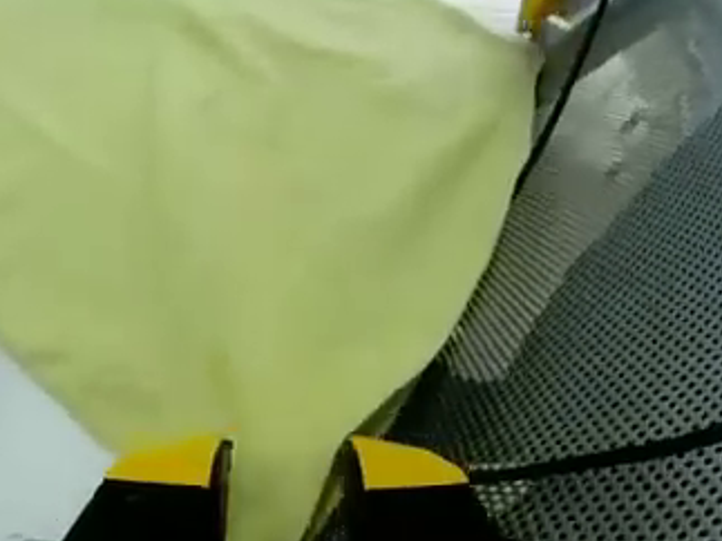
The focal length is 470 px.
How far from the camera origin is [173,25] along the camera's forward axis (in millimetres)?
218

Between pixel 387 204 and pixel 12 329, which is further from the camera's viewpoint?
pixel 387 204

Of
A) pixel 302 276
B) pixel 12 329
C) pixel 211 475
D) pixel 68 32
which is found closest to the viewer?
pixel 211 475

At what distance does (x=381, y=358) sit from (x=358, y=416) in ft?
0.076

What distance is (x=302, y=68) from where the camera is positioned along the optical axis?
227 mm

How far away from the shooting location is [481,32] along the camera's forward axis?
311 millimetres

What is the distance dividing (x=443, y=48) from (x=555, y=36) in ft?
0.353

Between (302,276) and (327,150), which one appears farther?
(327,150)

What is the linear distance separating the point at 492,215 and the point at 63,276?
184 mm

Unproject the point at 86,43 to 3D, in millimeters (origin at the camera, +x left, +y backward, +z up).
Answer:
(139, -195, 118)

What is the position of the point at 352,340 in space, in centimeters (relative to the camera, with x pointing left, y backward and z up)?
(0.3, -16.9, -2.5)

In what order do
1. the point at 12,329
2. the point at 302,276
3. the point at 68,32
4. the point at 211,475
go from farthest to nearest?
the point at 68,32
the point at 302,276
the point at 12,329
the point at 211,475

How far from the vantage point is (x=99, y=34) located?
0.201 metres

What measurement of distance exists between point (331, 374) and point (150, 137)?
0.121m

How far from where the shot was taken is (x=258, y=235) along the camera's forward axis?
0.570 ft

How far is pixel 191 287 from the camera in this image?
0.513 feet

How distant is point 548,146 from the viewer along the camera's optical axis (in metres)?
0.257

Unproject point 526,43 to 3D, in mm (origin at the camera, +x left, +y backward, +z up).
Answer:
(-135, -324, 171)

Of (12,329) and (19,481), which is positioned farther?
(12,329)

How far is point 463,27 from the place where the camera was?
12.08 inches

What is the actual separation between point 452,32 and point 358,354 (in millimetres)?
242

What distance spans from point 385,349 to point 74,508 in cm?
11.9

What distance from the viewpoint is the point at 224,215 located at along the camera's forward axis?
0.173 m
